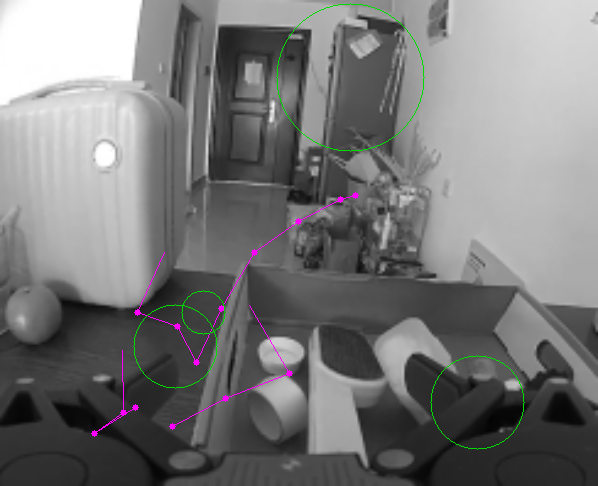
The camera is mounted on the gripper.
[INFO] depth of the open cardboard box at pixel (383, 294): 36 cm
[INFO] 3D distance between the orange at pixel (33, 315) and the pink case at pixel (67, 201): 12 cm
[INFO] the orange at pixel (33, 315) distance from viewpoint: 26 cm
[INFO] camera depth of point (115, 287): 33 cm
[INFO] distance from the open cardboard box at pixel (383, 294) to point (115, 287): 28 cm
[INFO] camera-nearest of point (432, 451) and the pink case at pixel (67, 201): point (432, 451)
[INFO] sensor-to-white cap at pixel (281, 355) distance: 31 cm
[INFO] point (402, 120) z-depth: 251 cm
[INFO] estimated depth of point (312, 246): 244 cm
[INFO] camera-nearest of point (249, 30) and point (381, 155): point (381, 155)
